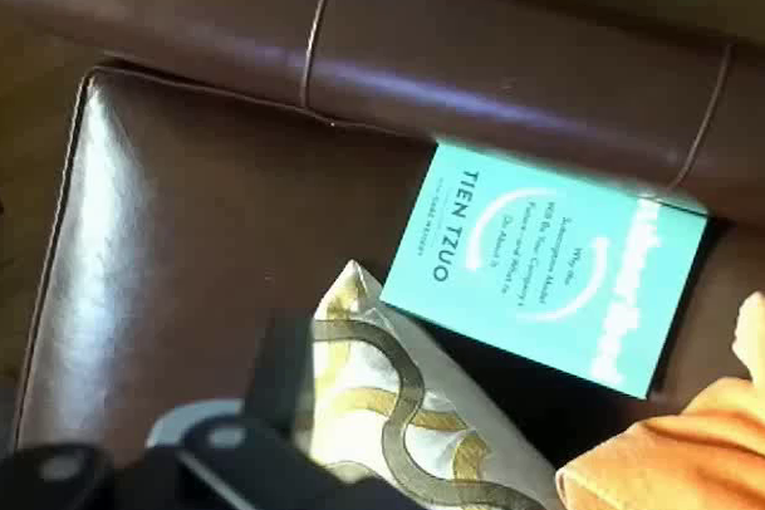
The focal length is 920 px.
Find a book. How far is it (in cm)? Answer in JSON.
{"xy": [538, 268], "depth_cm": 76.6}
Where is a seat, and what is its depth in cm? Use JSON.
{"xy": [175, 261], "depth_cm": 83.2}
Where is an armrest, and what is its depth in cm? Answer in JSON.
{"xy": [500, 62], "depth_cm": 62.6}
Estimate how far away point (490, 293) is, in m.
0.769
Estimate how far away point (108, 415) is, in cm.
85.6
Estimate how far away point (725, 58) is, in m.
0.614
